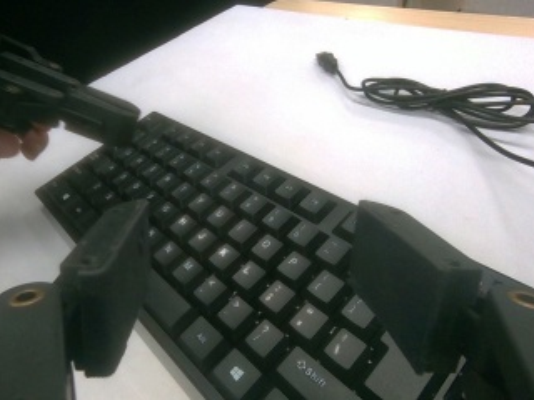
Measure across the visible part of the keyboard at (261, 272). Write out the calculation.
Physical span ≈ 12.6 cm
Edge pixels: (167, 351), (347, 202)
Span in pixels = sqrt((347 - 167)^2 + (351 - 202)^2) = 234 px
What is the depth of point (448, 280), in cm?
6.6
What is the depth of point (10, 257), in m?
0.27
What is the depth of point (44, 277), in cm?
24.4
